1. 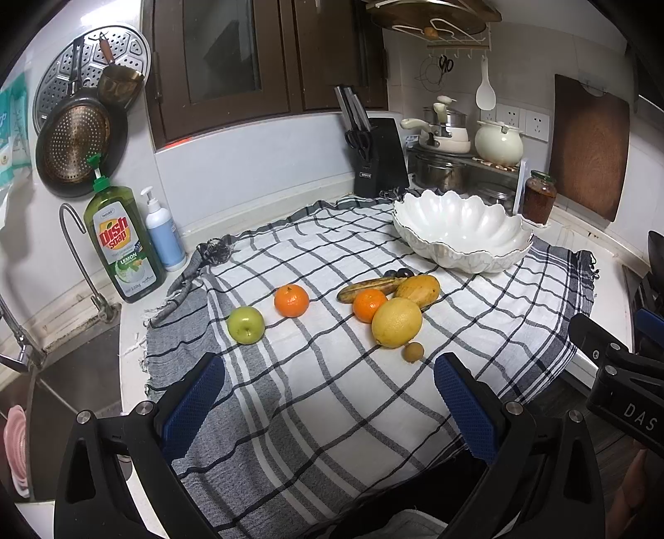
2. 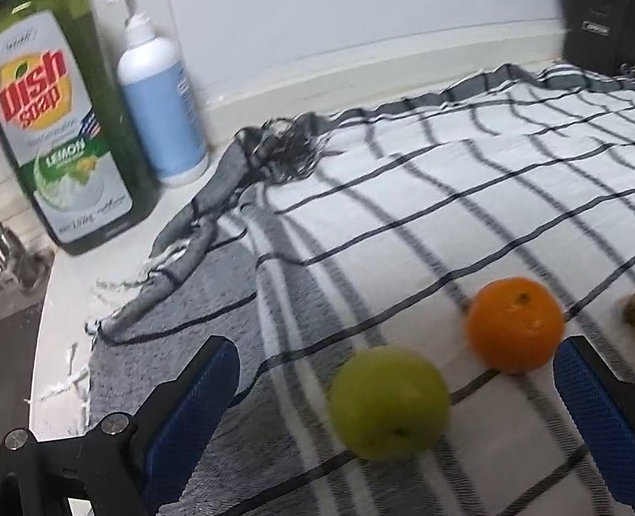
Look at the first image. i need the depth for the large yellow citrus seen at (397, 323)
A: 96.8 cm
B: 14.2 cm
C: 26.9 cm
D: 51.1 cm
C
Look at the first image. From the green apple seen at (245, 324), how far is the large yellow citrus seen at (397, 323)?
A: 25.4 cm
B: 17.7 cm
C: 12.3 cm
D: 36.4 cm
B
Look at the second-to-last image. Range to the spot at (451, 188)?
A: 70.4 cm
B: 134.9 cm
A
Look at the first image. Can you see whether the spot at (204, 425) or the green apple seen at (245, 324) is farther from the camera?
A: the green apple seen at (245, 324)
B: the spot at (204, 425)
A
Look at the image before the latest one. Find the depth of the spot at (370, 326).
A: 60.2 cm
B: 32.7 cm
B
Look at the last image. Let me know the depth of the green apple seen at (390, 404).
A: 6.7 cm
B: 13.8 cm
B
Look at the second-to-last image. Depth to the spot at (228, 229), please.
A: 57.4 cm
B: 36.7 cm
A
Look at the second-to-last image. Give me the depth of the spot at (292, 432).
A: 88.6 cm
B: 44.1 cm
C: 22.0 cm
C
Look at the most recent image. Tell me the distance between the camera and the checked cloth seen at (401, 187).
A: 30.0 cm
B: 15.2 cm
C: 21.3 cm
A
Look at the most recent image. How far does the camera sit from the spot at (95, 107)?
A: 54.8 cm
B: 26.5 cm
B
